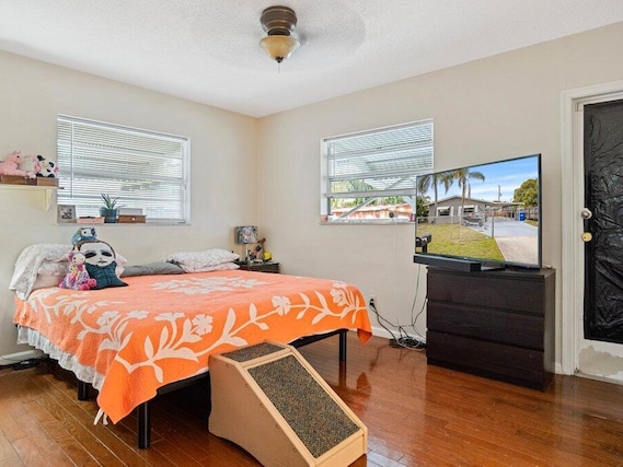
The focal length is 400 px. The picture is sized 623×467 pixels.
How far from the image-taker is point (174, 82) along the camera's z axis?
3774mm

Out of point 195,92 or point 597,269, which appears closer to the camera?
point 597,269

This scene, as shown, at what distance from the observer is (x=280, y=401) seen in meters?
1.78

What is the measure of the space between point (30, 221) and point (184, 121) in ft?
5.90

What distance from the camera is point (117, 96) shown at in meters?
3.74

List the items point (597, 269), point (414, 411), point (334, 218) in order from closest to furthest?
point (414, 411)
point (597, 269)
point (334, 218)

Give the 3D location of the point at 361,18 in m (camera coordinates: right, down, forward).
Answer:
(0.33, -1.42, 2.63)

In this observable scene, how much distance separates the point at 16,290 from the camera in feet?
9.55

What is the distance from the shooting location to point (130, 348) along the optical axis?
71.1 inches

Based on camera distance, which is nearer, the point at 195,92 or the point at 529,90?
the point at 529,90

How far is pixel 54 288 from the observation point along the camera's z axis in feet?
9.21

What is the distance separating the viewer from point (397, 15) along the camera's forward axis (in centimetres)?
261

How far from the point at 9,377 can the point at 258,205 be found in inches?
120

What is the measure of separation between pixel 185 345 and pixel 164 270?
1.84 metres

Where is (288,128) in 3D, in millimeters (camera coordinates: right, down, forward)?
(-276, -1249, 4745)

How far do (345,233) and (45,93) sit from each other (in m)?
2.98

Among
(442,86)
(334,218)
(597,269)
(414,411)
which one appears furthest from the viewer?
(334,218)

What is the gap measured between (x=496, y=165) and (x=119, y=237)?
3283 mm

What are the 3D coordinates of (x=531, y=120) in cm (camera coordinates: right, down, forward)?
(168, -86, 308)

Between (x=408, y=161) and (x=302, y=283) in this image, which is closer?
(x=302, y=283)

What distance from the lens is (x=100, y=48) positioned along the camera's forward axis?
9.99 ft

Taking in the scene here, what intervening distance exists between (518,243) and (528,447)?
1.33 meters

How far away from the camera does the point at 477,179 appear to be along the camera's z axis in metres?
2.98
